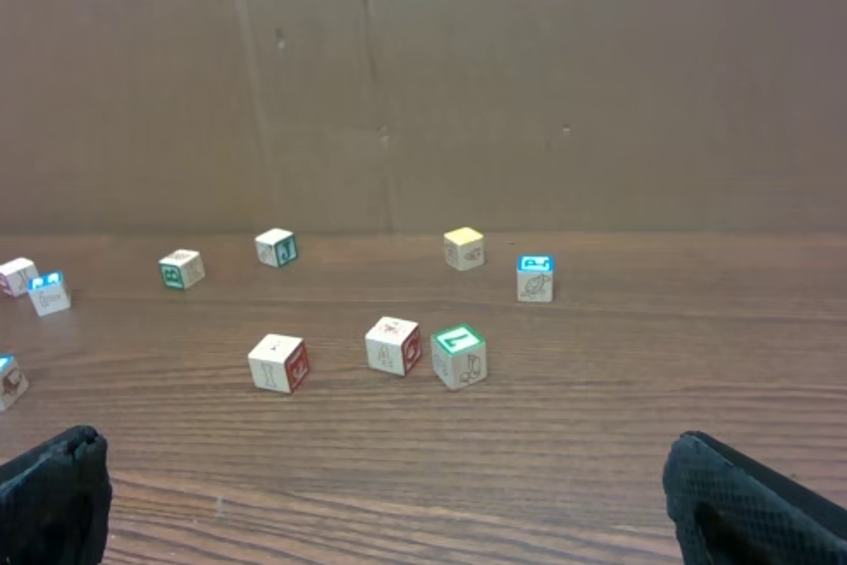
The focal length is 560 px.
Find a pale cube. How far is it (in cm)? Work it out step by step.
Location: (279, 355)
Endpoints: (250, 363), (309, 363)
Apparent size = 309 - 250 = 59 px
True size: about 4.2 cm
Distance = focal length * true size / apparent size = 560 * 4.2 / 59 = 39.9 cm
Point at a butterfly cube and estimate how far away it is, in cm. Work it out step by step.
Location: (395, 333)
Endpoints: (393, 319), (393, 372)
Apparent size = 372 - 319 = 53 px
True size: about 3.9 cm
Distance = focal length * true size / apparent size = 560 * 3.9 / 53 = 41.2 cm
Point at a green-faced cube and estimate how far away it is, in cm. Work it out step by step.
Location: (460, 364)
Endpoints: (456, 327), (461, 387)
Apparent size = sqrt((461 - 456)^2 + (387 - 327)^2) = 60 px
True size: about 4.2 cm
Distance = focal length * true size / apparent size = 560 * 4.2 / 60 = 39.2 cm
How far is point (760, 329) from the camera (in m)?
0.41
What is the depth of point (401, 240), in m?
0.63
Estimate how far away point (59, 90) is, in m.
0.68
